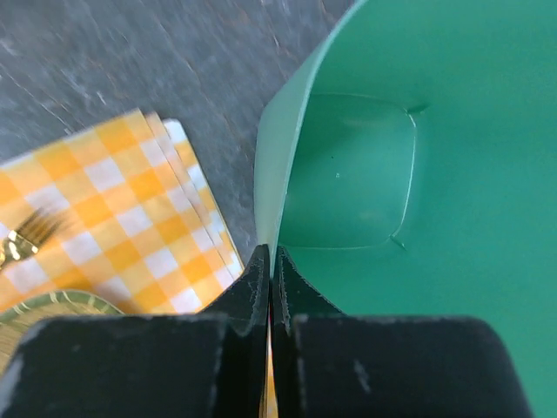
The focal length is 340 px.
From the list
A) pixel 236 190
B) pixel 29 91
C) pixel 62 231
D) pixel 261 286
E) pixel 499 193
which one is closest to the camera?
pixel 261 286

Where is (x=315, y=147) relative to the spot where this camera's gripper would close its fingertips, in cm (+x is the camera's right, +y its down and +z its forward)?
(3.8, -7.9, 17.0)

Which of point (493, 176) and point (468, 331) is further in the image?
point (493, 176)

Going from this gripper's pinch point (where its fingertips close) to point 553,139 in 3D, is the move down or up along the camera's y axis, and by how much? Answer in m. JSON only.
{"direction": "up", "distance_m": 0.066}

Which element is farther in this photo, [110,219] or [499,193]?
[110,219]

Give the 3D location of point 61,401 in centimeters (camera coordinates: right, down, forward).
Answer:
(-1.9, 1.7, 3.0)

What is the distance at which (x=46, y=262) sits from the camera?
0.307 metres

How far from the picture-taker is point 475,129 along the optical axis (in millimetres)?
263

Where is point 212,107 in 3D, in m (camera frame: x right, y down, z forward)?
(-0.064, -0.101, 0.337)

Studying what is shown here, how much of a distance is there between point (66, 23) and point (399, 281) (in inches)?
14.06

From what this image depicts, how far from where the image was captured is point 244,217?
0.373m

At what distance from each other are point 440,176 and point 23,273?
385 mm

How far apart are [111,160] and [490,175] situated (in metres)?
0.319

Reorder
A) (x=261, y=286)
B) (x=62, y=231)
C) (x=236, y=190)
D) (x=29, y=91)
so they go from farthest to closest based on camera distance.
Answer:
(x=236, y=190) → (x=62, y=231) → (x=29, y=91) → (x=261, y=286)

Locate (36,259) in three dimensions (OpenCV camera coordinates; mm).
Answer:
(-216, 44, 304)

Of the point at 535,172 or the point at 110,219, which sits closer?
the point at 535,172

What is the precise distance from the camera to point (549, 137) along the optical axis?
0.711 feet

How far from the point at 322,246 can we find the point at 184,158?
16.4 cm

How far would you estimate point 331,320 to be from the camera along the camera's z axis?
34 millimetres

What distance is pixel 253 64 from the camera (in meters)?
0.342

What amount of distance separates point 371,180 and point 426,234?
72 millimetres

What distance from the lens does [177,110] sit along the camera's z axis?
12.81 inches

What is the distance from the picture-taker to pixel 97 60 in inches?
11.56

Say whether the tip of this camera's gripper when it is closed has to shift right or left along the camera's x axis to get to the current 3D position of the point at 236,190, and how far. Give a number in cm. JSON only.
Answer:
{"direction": "left", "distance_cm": 4.1}

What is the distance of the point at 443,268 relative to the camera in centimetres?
29.1

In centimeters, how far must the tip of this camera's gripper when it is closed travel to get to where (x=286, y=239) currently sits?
19.2

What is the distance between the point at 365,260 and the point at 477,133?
5.70 inches
